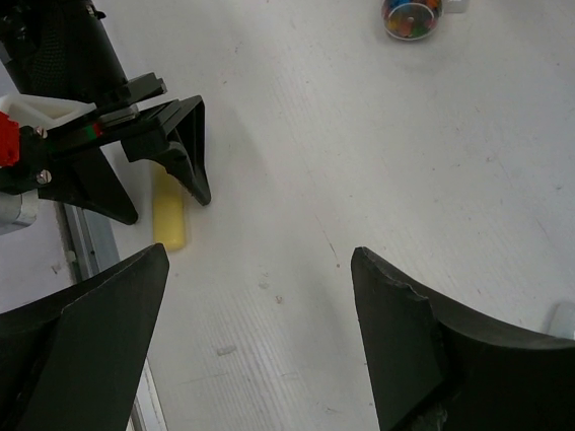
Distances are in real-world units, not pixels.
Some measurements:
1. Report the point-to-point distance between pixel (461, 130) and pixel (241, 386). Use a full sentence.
Measured in 3D, the distance from pixel (461, 130) to pixel (241, 386) is 242 millimeters.
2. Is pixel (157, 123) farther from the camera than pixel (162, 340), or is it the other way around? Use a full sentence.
Looking at pixel (157, 123) and pixel (162, 340), the one further back is pixel (162, 340).
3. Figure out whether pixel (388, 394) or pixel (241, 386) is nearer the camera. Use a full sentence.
Between pixel (388, 394) and pixel (241, 386), the nearer to the camera turns out to be pixel (388, 394).
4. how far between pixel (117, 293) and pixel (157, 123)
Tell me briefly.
Straight-line distance, pixel (117, 293) to pixel (157, 123): 128 millimeters.
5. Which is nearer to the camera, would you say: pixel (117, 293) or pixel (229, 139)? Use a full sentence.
In this photo, of pixel (117, 293) and pixel (229, 139), the one closer to the camera is pixel (117, 293).
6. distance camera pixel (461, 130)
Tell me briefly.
The camera is separated from pixel (461, 130) by 295 millimeters.
